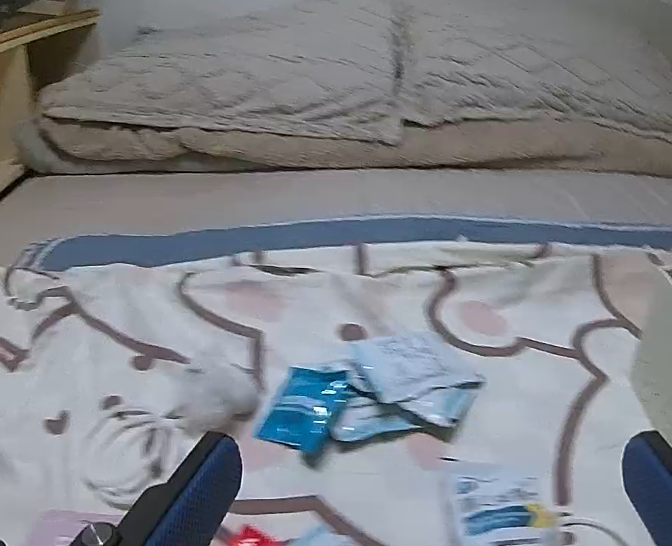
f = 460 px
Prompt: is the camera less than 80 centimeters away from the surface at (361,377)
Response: Yes.

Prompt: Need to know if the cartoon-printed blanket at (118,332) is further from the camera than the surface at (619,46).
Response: No.

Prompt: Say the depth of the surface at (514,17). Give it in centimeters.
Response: 83.0 centimeters.

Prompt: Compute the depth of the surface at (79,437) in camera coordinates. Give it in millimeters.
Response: 318 millimeters.

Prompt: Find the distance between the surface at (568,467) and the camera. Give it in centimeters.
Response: 27.0 centimeters.

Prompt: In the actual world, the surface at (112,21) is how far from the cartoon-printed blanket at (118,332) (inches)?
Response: 40.2 inches.

